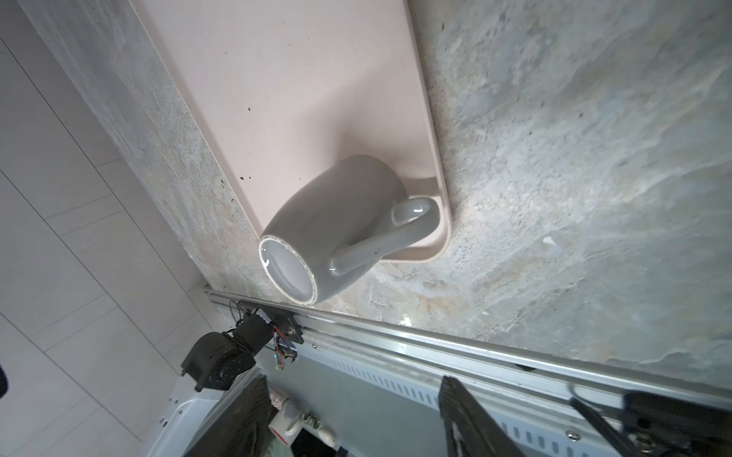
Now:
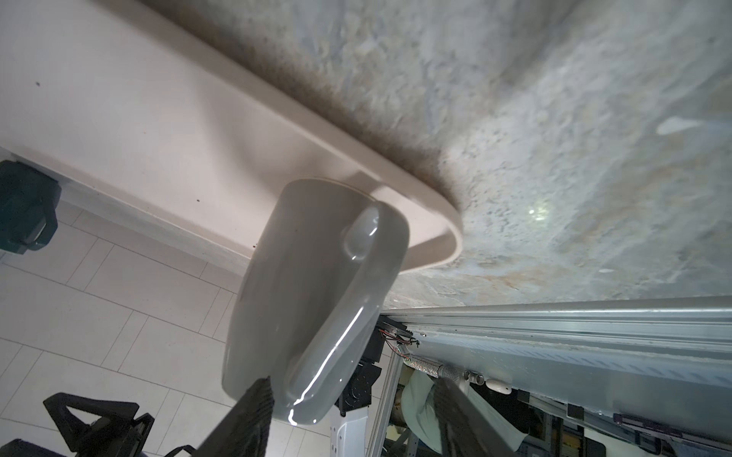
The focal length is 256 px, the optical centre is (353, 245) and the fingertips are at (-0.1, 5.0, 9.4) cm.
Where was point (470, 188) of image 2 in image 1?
[463, 226]
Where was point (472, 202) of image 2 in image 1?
[457, 235]
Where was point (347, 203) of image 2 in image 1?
[401, 190]
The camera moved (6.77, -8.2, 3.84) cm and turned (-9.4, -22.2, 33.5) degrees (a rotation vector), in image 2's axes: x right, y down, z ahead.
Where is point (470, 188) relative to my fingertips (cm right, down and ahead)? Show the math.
In image 1: (463, 226)
Lens distortion: small
Corrected for the turn = (463, 226) rotated by (9.4, 22.2, -33.5) degrees = (559, 59)
Disparity in y = 59 - 188 = -129 px
Pixels from centre = 59 - 245 = -186 px
Depth = (focal length * move down - pixels from centre * move ahead) / disparity = (256 * (-8.2) - (-186) * 3.84) / (-129) = (-2099.2 - (-714.24)) / (-129) = -1384.96 / (-129) = 10.7 cm
Right of the camera = (x - centre x) * depth / focal length = (470 - 353) * 10.7 / 256 = 4.9 cm
Down from the camera = (y - centre y) * depth / focal length = (188 - 245) * 10.7 / 256 = -2.4 cm
From the fingertips = (right, down, depth) - fingertips = (4.9, -2.4, 10.7) - (-0.1, 5.0, 9.4) = (5.0, -7.4, 1.3) cm
Is that point where the fingertips would close? no
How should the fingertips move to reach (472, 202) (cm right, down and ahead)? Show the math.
In image 1: (457, 235)
Lens distortion: small
Corrected for the turn = (457, 235) rotated by (9.4, 22.2, -33.5) degrees = (557, 76)
Disparity in y = 76 - 202 = -126 px
Pixels from centre = 76 - 245 = -169 px
Depth = (focal length * move down - pixels from centre * move ahead) / disparity = (256 * (-8.2) - (-169) * 3.84) / (-126) = (-2099.2 - (-648.96)) / (-126) = -1450.24 / (-126) = 11.5 cm
Right of the camera = (x - centre x) * depth / focal length = (472 - 353) * 11.5 / 256 = 5.3 cm
Down from the camera = (y - centre y) * depth / focal length = (202 - 245) * 11.5 / 256 = -1.9 cm
From the fingertips = (right, down, depth) - fingertips = (5.3, -1.9, 11.5) - (-0.1, 5.0, 9.4) = (5.4, -6.9, 2.1) cm
Is that point where the fingertips would close? no
